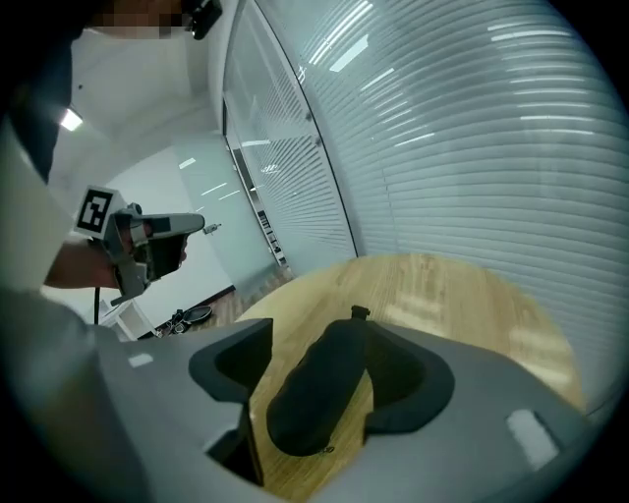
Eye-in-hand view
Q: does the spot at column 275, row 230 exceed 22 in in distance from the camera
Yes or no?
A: yes
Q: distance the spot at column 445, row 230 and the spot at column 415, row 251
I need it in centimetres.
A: roughly 10.7 cm
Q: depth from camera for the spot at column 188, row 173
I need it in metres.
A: I'd estimate 1.493 m.
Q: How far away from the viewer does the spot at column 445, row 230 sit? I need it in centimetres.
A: Its depth is about 27.4 cm.
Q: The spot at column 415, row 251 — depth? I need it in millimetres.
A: Its depth is about 367 mm.
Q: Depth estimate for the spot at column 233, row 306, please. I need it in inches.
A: It's about 67.3 in away.
